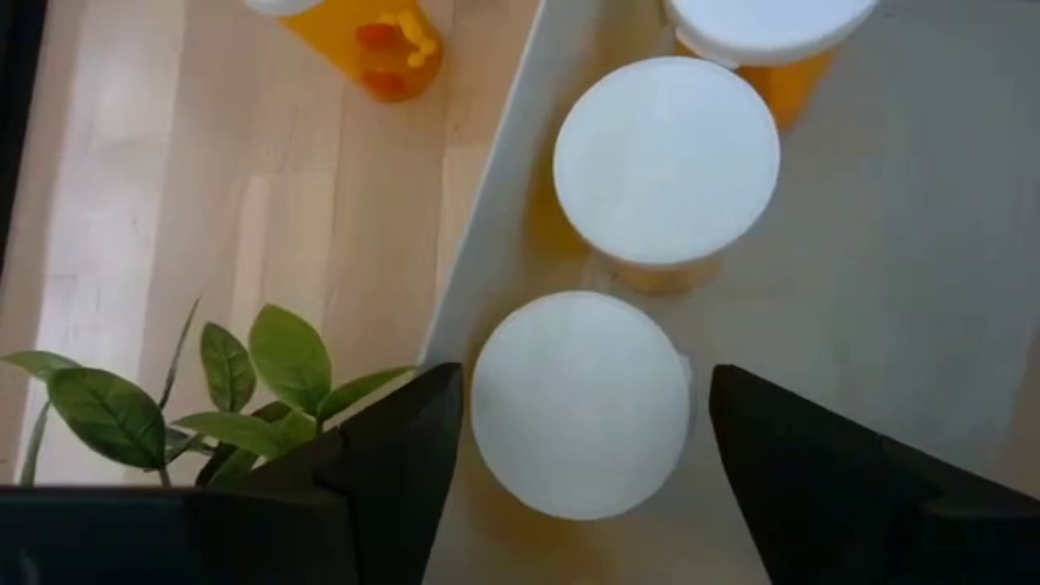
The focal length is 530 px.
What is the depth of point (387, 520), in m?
0.069
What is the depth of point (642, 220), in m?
0.101
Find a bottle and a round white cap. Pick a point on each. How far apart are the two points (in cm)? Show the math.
Bottle: at (377, 38), depth ≈ 17.1 cm
Round white cap: at (738, 31), depth ≈ 10.4 cm
Difference across the image ≈ 9.6 cm
Depth difference = 17.1 - 10.4 = 6.7 cm
Total distance = √(difference across the image² + depth difference²) = √(9.6² + 6.7²) = 11.7 cm
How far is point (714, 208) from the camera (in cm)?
9.8
